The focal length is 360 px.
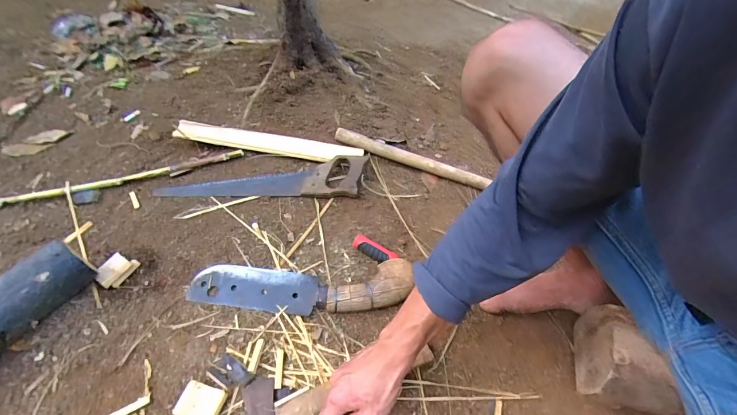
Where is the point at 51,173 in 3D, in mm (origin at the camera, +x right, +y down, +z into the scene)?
(-680, -72, 774)

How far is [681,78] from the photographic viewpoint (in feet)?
0.686

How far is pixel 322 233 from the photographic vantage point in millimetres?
681

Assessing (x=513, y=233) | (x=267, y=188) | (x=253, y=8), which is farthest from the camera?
(x=253, y=8)

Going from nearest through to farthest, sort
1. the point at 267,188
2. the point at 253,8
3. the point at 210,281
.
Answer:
the point at 210,281 < the point at 267,188 < the point at 253,8

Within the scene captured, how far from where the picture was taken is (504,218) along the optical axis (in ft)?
1.253

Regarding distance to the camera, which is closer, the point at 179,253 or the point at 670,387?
the point at 670,387

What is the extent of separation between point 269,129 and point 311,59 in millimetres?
218

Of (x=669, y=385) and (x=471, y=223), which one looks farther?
(x=669, y=385)

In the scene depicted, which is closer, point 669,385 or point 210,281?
point 669,385

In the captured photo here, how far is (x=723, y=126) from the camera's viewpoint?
0.672ft

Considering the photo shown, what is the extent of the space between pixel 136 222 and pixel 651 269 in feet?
2.703

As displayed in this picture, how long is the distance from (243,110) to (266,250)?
38.6cm

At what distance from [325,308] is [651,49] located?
20.57 inches

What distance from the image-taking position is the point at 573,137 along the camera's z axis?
0.980ft

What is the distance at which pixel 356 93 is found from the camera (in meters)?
0.913

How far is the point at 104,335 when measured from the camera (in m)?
0.558

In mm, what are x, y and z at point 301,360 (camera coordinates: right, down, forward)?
(-103, 233, 549)

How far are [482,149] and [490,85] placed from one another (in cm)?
49.6

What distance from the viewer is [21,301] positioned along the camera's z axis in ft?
1.696

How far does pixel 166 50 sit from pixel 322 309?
3.396ft

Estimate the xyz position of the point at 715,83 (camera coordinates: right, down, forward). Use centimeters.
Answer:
(19.1, -6.8, 19.9)

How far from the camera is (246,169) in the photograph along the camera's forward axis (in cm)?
75.1
